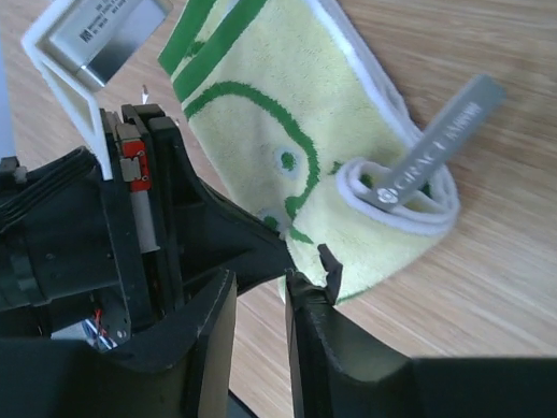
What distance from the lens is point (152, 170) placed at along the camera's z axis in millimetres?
165

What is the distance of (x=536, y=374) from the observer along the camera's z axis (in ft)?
0.108

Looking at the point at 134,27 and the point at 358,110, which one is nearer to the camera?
the point at 134,27

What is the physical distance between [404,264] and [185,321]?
136 millimetres

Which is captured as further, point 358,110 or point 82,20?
point 358,110

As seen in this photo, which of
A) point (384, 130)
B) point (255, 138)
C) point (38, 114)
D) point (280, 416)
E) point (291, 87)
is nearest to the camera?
point (384, 130)

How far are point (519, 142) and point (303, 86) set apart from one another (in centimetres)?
10.3

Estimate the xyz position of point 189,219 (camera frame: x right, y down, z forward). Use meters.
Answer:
(-0.043, 0.005, 0.202)

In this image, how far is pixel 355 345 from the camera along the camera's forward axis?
0.080 m

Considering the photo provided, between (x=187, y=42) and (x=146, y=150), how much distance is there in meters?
0.136

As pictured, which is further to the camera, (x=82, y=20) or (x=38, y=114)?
(x=38, y=114)

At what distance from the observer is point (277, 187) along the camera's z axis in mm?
250

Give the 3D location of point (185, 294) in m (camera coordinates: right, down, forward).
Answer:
(-0.046, 0.043, 0.207)

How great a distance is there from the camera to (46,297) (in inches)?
6.82

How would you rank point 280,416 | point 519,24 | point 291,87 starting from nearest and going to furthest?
point 519,24 < point 291,87 < point 280,416

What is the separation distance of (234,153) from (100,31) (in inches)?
5.11

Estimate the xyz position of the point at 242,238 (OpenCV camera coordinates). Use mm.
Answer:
(-19, 16, 224)

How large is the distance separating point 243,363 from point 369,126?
23.4 cm

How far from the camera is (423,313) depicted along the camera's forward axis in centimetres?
22.1

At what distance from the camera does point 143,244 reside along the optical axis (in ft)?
0.573

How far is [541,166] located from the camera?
0.170 metres

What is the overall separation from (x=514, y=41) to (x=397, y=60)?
49mm

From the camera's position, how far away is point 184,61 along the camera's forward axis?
0.899 feet
